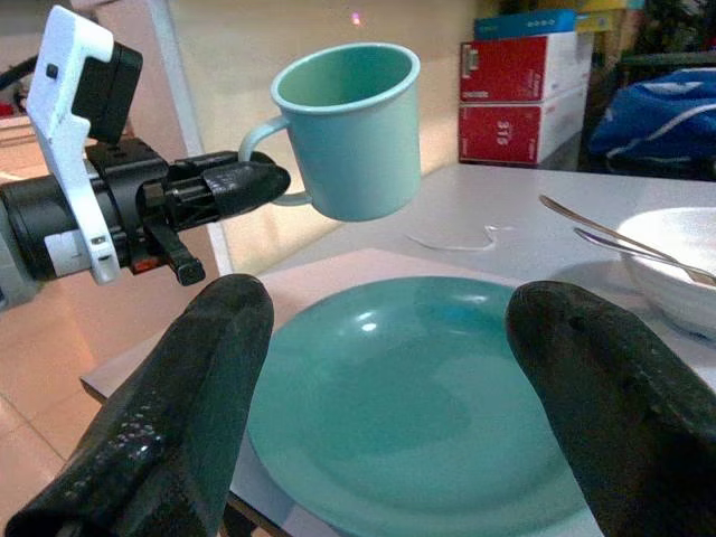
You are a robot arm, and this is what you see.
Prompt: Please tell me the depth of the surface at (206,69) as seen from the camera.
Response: Its depth is about 40.9 centimeters.

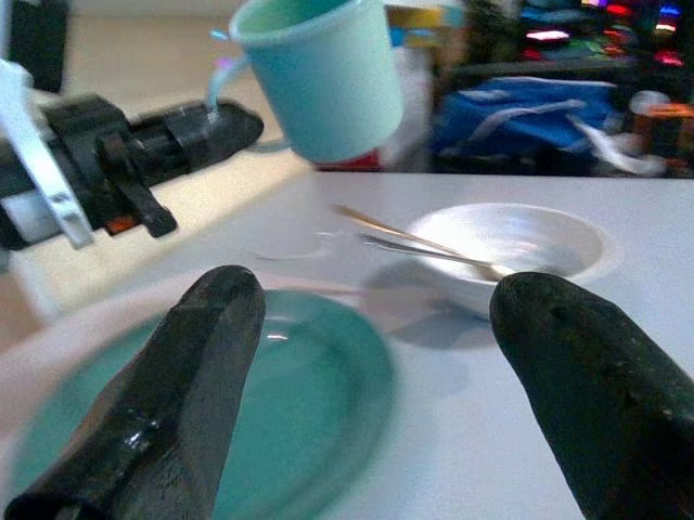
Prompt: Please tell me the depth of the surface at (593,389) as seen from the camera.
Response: Its depth is about 6.7 centimeters.

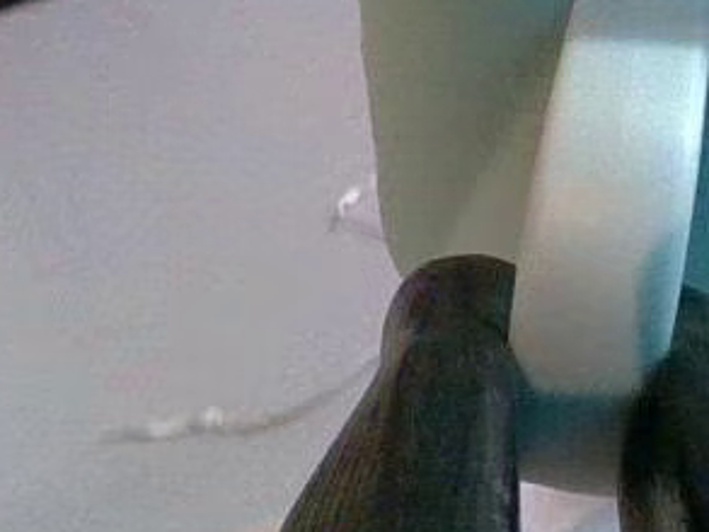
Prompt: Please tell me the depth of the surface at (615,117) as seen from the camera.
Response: Its depth is about 7.4 centimeters.

